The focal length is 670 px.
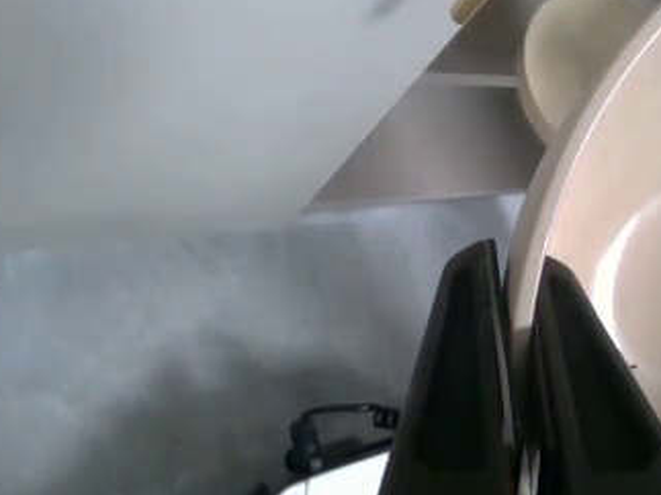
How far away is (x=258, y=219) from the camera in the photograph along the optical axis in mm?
736

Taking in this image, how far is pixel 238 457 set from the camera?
0.82 metres

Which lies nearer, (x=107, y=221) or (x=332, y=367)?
(x=107, y=221)

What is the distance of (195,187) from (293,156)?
0.09 meters

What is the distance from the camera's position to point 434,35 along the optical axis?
1.393ft

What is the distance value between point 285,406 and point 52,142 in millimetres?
471

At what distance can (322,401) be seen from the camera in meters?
0.86

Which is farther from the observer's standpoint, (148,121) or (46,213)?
(46,213)

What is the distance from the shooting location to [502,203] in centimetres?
103.6

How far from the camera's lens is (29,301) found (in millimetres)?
779

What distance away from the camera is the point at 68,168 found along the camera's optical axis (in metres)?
0.52

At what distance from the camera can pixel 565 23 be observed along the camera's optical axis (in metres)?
0.47

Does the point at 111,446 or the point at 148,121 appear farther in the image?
the point at 111,446

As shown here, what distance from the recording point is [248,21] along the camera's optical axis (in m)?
0.37

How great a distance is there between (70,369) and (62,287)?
3.54 inches

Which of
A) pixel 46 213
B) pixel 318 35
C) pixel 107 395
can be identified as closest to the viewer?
pixel 318 35

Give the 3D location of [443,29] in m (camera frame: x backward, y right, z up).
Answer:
(-0.420, 0.070, 0.134)

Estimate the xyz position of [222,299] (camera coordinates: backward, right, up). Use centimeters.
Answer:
(-85.0, -12.8, -6.6)

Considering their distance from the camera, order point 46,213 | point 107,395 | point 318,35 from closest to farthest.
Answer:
point 318,35 < point 46,213 < point 107,395

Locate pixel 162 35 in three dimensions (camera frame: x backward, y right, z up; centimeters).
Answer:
(-37.5, -8.3, 10.8)

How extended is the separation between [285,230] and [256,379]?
7.66 inches

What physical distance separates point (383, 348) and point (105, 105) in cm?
56.1

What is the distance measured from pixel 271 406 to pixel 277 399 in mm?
11
